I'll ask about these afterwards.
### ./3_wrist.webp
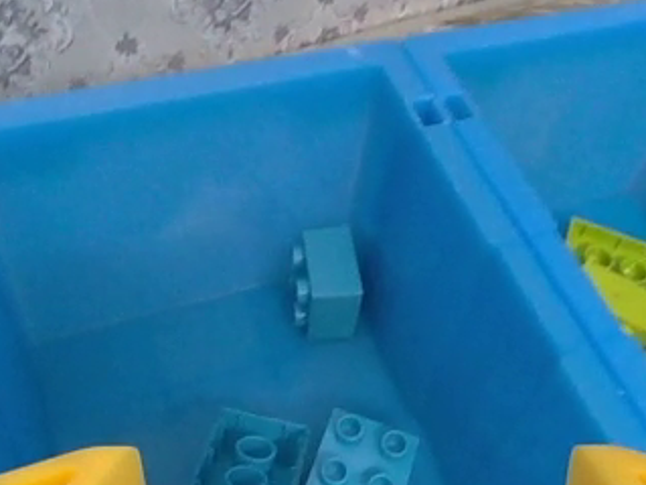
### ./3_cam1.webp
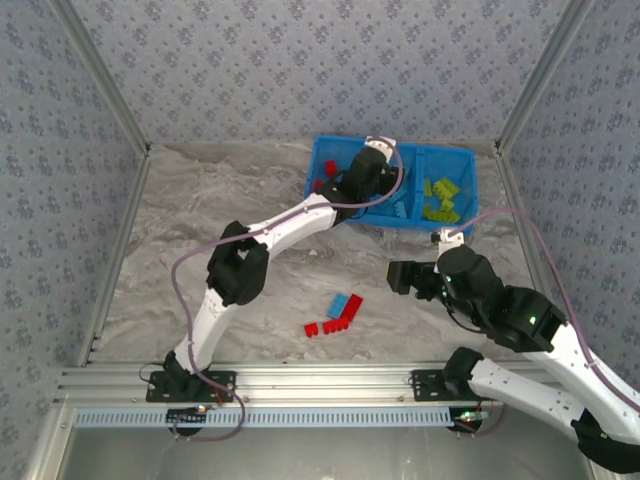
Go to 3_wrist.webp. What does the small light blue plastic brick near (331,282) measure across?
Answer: 2.6 centimeters wide.
